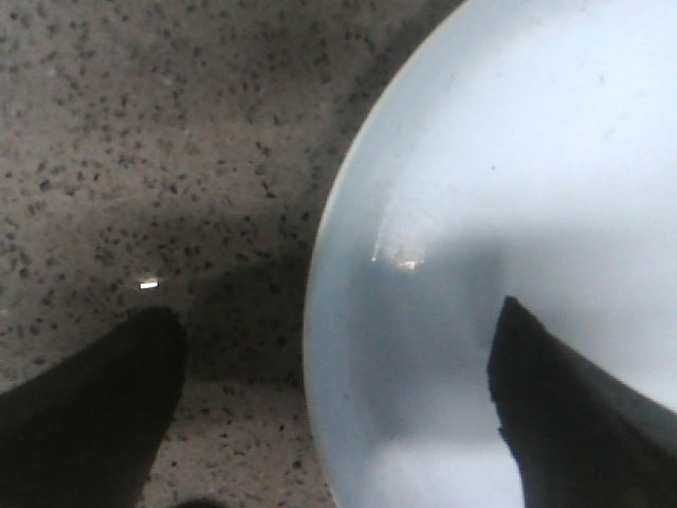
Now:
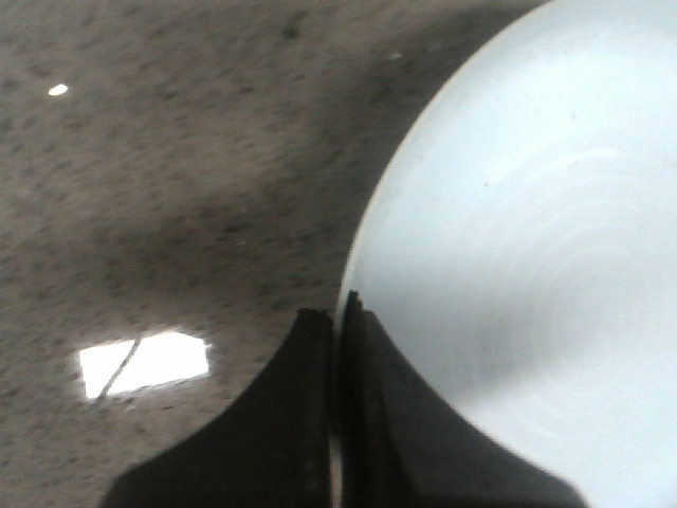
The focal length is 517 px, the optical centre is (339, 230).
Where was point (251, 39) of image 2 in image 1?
out of view
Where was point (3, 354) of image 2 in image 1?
[137, 259]
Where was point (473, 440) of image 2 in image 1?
on the gripper
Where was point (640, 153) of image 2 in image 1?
out of view
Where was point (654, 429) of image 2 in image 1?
out of view
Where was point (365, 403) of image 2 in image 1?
on the gripper
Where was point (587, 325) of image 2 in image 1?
out of view
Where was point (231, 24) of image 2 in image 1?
out of view
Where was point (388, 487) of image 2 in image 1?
on the gripper
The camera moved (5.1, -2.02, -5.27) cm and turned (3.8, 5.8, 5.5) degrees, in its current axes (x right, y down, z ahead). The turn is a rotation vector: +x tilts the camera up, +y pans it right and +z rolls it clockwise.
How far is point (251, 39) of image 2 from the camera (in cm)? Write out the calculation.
Same point in image 1: out of view, so can't triangulate
Depth: about 18.2 cm
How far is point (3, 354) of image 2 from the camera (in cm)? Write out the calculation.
Same point in image 1: (137, 259)
Lens distortion: small
Without the rotation = (137, 259) rotated by (-3.8, -5.8, -5.5) degrees = (78, 319)
Shift in x = 78 - 3 = 75 px
Pixels from centre = 78 - 339 = -261 px
Depth = (focal length * move right - pixels from centre * move ahead) / shift = (517 * 5.1 - (-261) * (-5.27)) / 75 = (2636.7 - 1375.47) / 75 = 1261.23 / 75 = 16.8 cm
